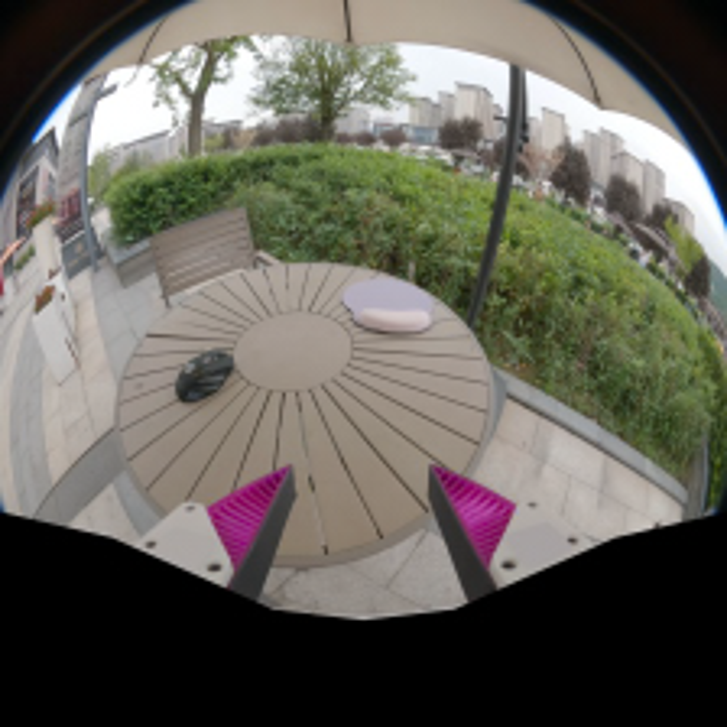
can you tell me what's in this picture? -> a gripper with pink-lined fingers faces a round slatted outdoor table holding a black mouse and a pale purple pad with a pinkish rest, with a green hedge, trees and tall buildings behind.
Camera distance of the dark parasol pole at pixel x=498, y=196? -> 0.768 m
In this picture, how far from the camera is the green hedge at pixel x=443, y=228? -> 1.684 m
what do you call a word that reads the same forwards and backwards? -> a palindrome
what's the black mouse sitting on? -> the round slatted table
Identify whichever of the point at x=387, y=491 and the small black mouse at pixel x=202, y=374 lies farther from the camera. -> the small black mouse at pixel x=202, y=374
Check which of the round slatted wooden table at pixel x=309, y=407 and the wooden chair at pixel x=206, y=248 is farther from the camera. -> the wooden chair
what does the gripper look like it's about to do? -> probably move the mouse onto the pad
